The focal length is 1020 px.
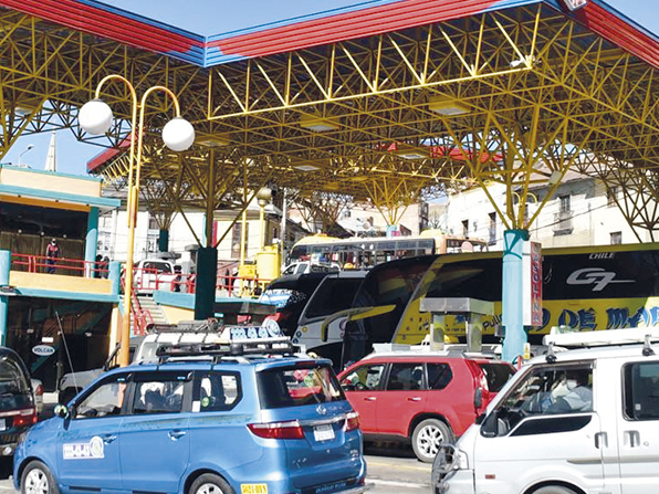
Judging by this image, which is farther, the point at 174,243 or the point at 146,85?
the point at 174,243

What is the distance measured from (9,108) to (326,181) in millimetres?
16144

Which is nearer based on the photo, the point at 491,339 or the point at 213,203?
the point at 491,339

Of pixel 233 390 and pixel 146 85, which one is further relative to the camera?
pixel 146 85

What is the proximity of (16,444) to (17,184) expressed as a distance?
53.4 ft

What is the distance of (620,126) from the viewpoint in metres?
27.8

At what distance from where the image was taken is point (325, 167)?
36.3 metres

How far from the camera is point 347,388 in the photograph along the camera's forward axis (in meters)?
17.9

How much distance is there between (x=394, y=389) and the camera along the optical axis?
17.3 metres

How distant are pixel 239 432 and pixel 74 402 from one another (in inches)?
95.9

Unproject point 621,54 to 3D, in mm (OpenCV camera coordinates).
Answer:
(6517, -4286, 22621)

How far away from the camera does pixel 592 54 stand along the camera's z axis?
22.6 m

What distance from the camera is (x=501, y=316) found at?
2497cm

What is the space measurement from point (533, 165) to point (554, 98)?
2024mm

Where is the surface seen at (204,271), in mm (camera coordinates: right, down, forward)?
(-3913, 754, 32080)

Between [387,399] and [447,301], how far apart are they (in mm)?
5090

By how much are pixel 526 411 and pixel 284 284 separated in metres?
18.8

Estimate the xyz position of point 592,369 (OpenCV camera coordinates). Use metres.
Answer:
(2.50, 1.16, 9.74)

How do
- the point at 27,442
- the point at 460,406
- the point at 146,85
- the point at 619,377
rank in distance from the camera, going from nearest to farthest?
the point at 619,377, the point at 27,442, the point at 460,406, the point at 146,85

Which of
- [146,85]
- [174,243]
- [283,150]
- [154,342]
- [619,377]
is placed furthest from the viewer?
[174,243]

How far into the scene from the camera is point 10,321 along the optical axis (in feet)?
95.1

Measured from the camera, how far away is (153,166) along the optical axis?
37.3 m

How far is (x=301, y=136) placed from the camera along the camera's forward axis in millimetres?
31069
